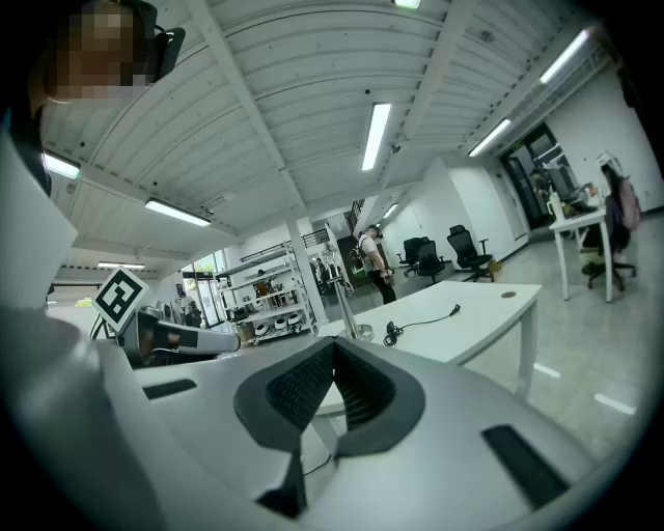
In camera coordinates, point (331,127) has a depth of 1.74 m.
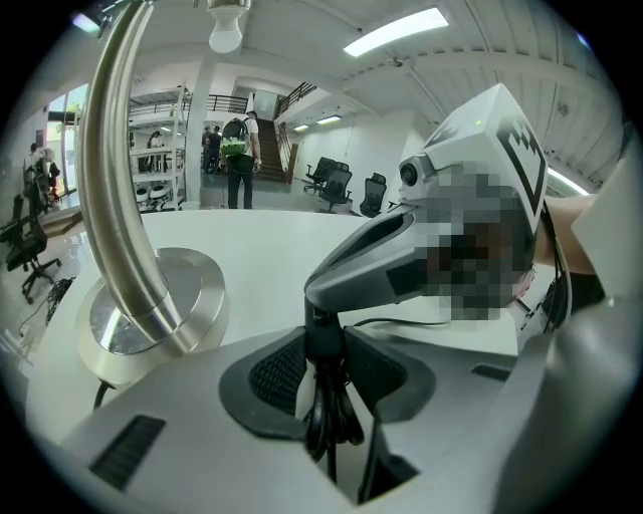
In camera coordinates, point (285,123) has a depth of 4.41 m.
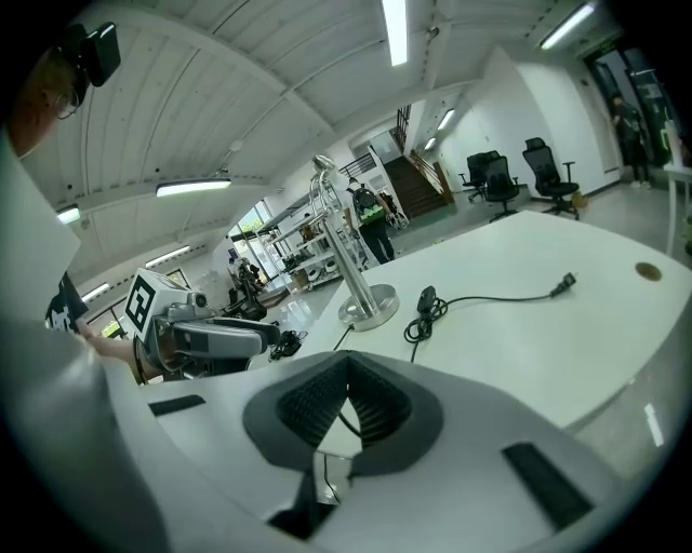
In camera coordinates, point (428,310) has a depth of 0.26 m.
